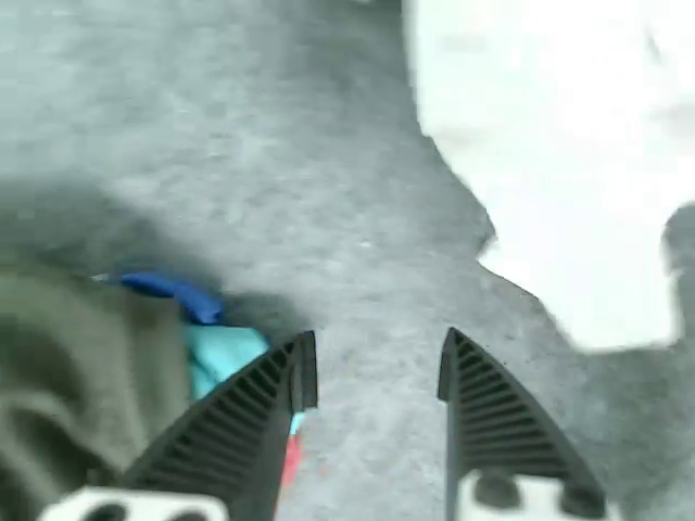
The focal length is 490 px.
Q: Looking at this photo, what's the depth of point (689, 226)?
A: Looks like 19.5 cm.
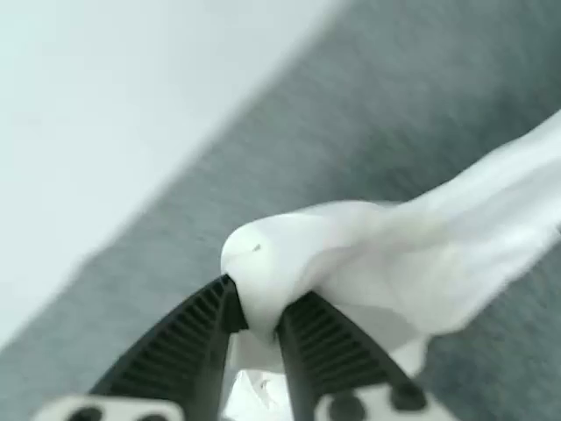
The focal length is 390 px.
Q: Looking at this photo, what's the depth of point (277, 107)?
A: Looks like 41.7 cm.
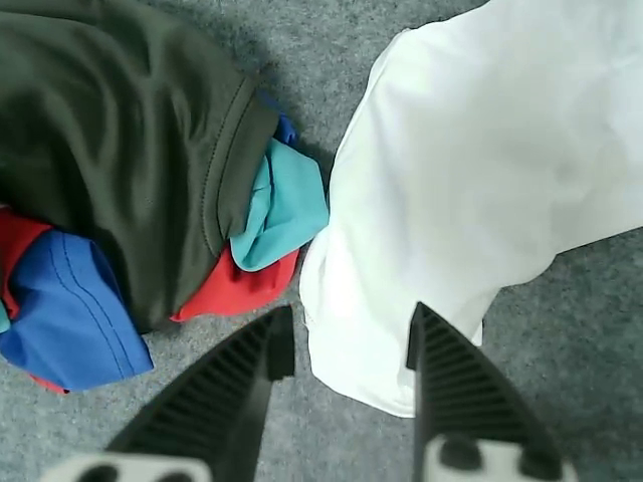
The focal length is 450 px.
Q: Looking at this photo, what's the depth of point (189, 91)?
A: Looks like 21.1 cm.
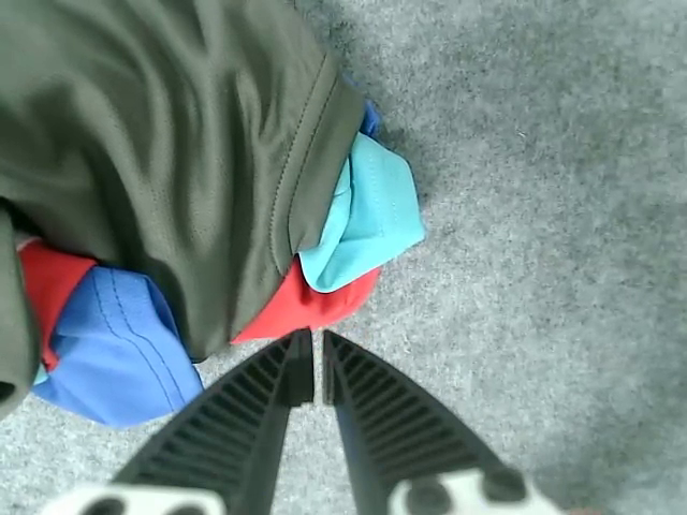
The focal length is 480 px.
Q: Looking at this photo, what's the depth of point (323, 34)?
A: Looks like 22.1 cm.
